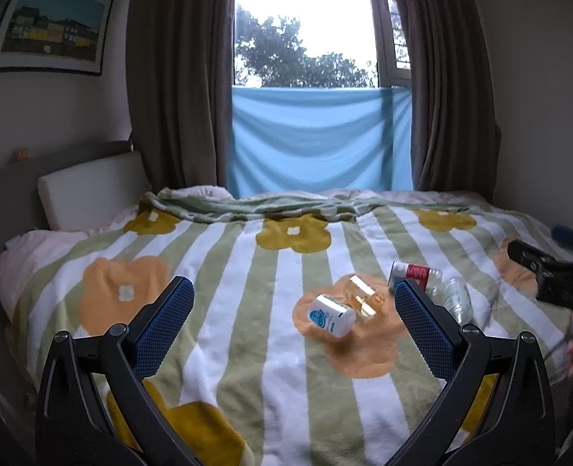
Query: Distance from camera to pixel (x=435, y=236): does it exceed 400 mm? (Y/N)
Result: Y
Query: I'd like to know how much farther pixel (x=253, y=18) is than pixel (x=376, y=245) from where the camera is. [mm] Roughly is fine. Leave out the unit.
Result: 288
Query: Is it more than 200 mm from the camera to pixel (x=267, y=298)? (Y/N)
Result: Y
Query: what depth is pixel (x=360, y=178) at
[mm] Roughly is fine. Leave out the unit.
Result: 1241
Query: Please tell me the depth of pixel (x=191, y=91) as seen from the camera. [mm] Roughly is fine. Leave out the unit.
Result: 944
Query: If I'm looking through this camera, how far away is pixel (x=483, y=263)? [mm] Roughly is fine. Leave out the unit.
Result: 476
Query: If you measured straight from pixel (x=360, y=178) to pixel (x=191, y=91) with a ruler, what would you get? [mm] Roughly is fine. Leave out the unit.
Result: 998
